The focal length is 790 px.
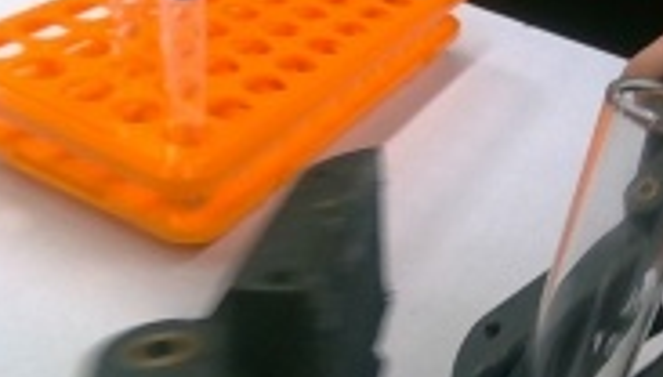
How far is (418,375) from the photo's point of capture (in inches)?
10.79

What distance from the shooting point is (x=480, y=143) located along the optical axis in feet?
1.280

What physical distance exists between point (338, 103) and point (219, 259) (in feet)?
0.299

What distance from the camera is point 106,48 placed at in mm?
342

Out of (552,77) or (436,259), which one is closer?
(436,259)

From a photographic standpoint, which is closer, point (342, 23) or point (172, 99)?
point (172, 99)

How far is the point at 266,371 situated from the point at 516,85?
386 millimetres

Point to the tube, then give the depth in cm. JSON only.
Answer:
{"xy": [588, 309], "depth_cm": 9.9}

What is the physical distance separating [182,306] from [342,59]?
12.5 cm

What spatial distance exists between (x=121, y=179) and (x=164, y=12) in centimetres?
8.1

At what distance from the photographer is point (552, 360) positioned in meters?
0.103

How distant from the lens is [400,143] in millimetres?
385

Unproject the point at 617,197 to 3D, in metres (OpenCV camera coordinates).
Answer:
(0.036, 0.001, 0.094)

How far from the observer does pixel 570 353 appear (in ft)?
0.333

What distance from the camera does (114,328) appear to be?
0.286 m

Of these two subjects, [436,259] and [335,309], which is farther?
[436,259]

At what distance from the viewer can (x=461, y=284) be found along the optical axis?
1.021ft

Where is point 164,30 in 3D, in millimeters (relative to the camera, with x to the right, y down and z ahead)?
(-50, -49, 260)
